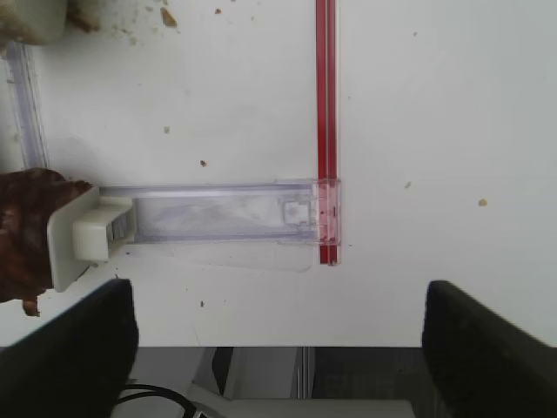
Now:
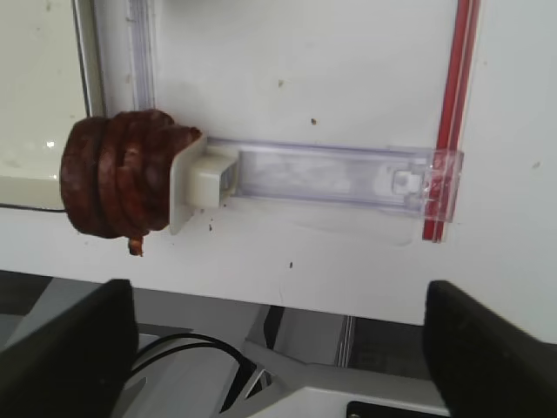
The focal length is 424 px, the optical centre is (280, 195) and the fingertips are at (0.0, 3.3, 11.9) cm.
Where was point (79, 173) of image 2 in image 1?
out of view
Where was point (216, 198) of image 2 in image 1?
[104, 249]
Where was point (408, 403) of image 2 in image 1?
out of view
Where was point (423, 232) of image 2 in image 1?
[320, 258]
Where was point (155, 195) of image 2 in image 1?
[36, 254]
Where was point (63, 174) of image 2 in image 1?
out of view
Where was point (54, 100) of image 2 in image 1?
out of view
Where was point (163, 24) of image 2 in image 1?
[44, 83]
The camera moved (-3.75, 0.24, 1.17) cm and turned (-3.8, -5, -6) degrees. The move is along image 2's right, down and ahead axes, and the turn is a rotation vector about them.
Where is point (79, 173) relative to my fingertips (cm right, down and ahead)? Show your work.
Match in image 1: out of view, so can't triangulate
Depth by eye ~ 18.4 cm
Right of the camera = (x - centre x) * depth / focal length = (79 - 280) * 18.4 / 424 = -8.7 cm
Down from the camera = (y - centre y) * depth / focal length = (173 - 195) * 18.4 / 424 = -1.0 cm
From the fingertips = (right, down, depth) - fingertips = (-8.7, -1.0, 18.4) - (0.0, 3.3, 11.9) = (-8.7, -4.3, 6.5) cm
Would the fingertips close on that exact spot? no
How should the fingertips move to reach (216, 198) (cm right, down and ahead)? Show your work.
Match in image 1: (104, 249)
Lens distortion: small
With the camera's turn undone = (104, 249) rotated by (3.8, 5, 6) degrees = (144, 203)
Shift in x = 144 - 216 = -72 px
Pixels from centre = 144 - 280 = -136 px
Depth = (focal length * move right - pixels from centre * move ahead) / shift = (424 * (-3.75) - (-136) * 1.17) / (-72) = (-1590 - (-159.12)) / (-72) = -1430.88 / (-72) = 19.9 cm
Right of the camera = (x - centre x) * depth / focal length = (216 - 280) * 19.9 / 424 = -3.0 cm
Down from the camera = (y - centre y) * depth / focal length = (198 - 195) * 19.9 / 424 = 0.1 cm
From the fingertips = (right, down, depth) - fingertips = (-3.0, 0.1, 19.9) - (0.0, 3.3, 11.9) = (-3.0, -3.2, 8.0) cm
Would the fingertips close on that exact spot? no
